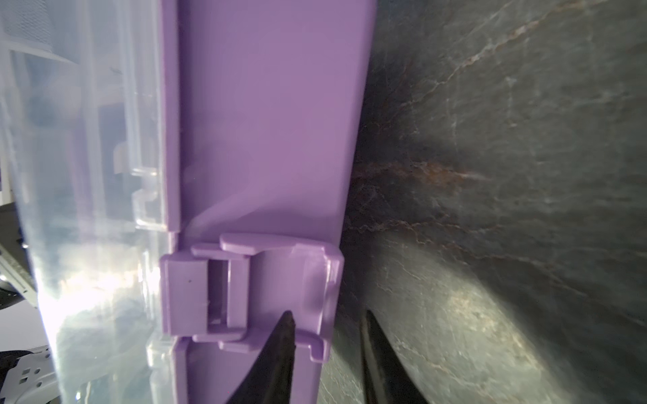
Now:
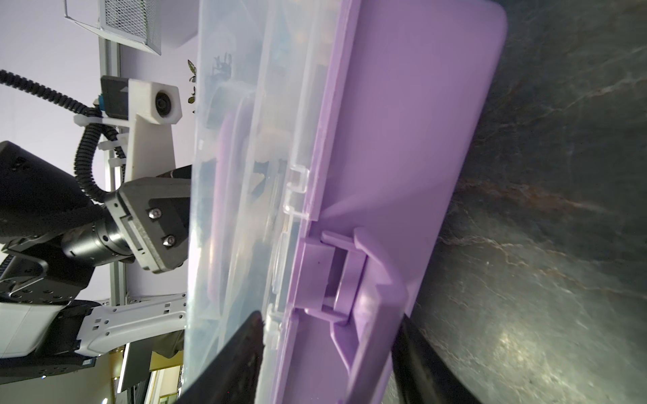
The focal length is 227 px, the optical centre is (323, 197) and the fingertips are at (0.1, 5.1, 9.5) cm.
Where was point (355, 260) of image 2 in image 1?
[239, 268]
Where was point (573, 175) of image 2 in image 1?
[458, 146]
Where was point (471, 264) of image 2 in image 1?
[391, 249]
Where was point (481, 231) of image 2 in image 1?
[395, 214]
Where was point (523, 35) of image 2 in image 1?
[410, 12]
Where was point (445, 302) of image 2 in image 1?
[375, 290]
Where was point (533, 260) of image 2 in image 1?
[436, 236]
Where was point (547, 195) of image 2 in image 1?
[441, 170]
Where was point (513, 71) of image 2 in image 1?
[405, 49]
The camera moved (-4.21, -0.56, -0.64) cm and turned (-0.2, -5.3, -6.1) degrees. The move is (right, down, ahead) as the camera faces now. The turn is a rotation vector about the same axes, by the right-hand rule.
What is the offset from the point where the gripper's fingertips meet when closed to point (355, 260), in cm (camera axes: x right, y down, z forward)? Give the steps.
Match in image 1: (239, 268)
Lens distortion: small
Corrected for the turn = (239, 268) rotated by (0.2, 5.3, 6.1) degrees = (255, 257)
Parallax in x = 255 - 355 = -100 px
Pixels from centre = 255 - 323 = -68 px
Depth = (focal length * move right - pixels from centre * move ahead) / parallax = (227 * (-4.21) - (-68) * (-0.64)) / (-100) = (-955.67 - 43.52) / (-100) = -999.19 / (-100) = 10.0 cm
Right of the camera: about 1.4 cm
Down from the camera: about 2.6 cm
From the fingertips = (right, down, depth) - fingertips = (1.4, 2.6, 10.0) - (0.1, 5.1, 9.5) = (1.3, -2.5, 0.5) cm
Is that point where the fingertips would close? no
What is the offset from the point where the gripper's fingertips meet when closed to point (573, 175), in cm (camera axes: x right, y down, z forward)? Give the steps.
Match in image 1: (458, 146)
Lens distortion: small
Corrected for the turn = (458, 146) rotated by (0.2, 5.3, 6.1) degrees = (493, 159)
Parallax in x = 493 - 573 = -80 px
Pixels from centre = 493 - 323 = 170 px
Depth = (focal length * move right - pixels from centre * move ahead) / parallax = (227 * (-4.21) - 170 * (-0.64)) / (-80) = (-955.67 - (-108.8)) / (-80) = -846.87 / (-80) = 10.6 cm
Right of the camera = (x - centre x) * depth / focal length = (573 - 323) * 10.6 / 227 = 11.7 cm
Down from the camera = (y - centre y) * depth / focal length = (175 - 197) * 10.6 / 227 = -1.0 cm
From the fingertips = (right, down, depth) - fingertips = (11.7, -1.0, 10.6) - (0.1, 5.1, 9.5) = (11.6, -6.1, 1.1) cm
Is that point where the fingertips would close? no
